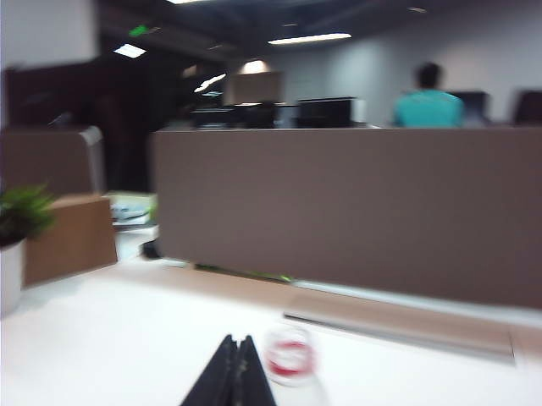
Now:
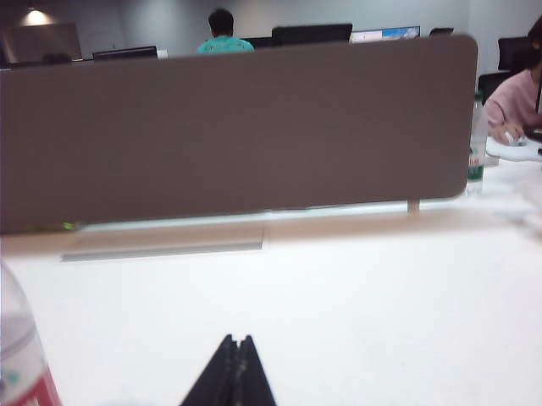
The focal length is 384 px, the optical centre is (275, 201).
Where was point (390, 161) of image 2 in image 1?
out of view
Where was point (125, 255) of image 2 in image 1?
[345, 328]
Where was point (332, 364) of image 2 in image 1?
out of view
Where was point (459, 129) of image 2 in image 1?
out of view
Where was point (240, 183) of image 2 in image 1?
[485, 272]
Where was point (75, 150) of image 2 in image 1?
[308, 208]
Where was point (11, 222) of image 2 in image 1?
[237, 262]
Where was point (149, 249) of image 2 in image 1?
[369, 328]
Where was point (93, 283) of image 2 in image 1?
[317, 358]
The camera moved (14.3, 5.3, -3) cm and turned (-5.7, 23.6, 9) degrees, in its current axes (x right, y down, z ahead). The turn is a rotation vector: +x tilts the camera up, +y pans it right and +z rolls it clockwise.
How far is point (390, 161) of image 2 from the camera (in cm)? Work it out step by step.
Same point in image 1: out of view, so can't triangulate
Estimated depth ≈ 76.5 cm
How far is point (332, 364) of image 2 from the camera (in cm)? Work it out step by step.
Same point in image 1: out of view, so can't triangulate
Estimated depth ≈ 41.3 cm
